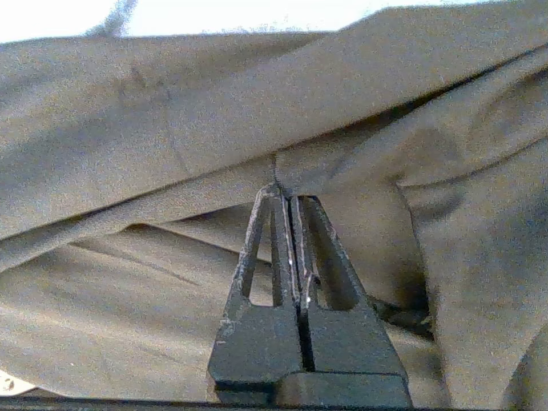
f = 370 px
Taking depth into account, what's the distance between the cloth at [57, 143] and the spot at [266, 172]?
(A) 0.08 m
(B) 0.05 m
A

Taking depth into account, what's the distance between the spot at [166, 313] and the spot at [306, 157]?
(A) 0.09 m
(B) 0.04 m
A

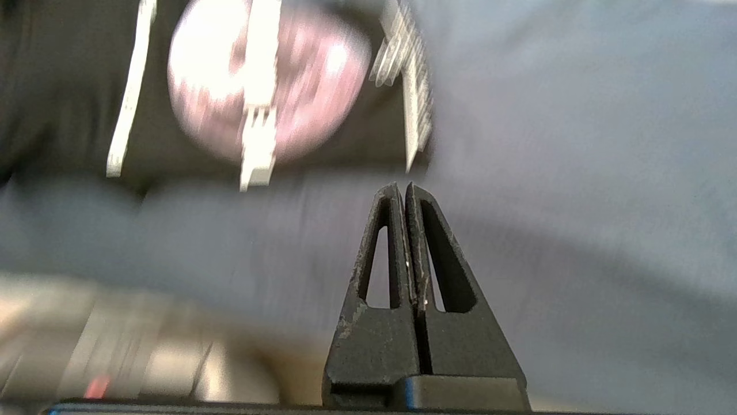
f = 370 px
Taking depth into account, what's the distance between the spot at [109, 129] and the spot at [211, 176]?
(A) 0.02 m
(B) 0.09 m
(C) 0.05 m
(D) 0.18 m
B

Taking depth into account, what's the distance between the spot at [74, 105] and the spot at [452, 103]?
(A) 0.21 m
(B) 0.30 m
B

